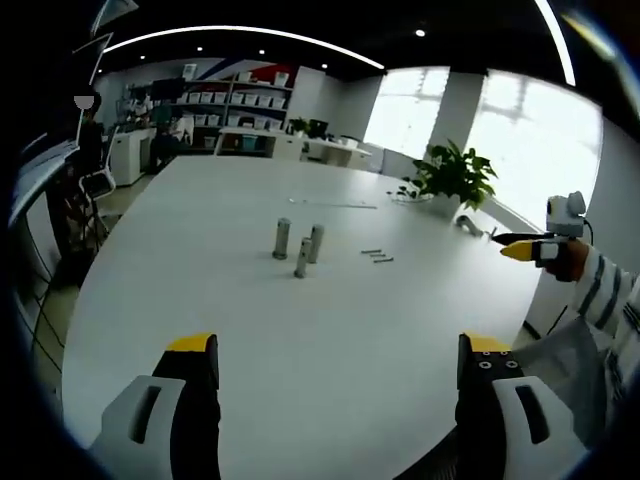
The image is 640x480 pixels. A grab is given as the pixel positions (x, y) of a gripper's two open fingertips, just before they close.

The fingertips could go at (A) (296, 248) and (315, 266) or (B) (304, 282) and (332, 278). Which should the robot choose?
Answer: A

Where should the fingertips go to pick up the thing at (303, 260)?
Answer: [[281, 255], [323, 260]]

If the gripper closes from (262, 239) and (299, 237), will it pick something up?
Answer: Yes

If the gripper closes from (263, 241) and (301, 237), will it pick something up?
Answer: Yes

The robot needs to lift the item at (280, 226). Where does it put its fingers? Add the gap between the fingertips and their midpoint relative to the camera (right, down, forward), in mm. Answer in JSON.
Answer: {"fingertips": [[269, 237], [294, 240]], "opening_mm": 41, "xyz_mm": [-82, -7, 326]}

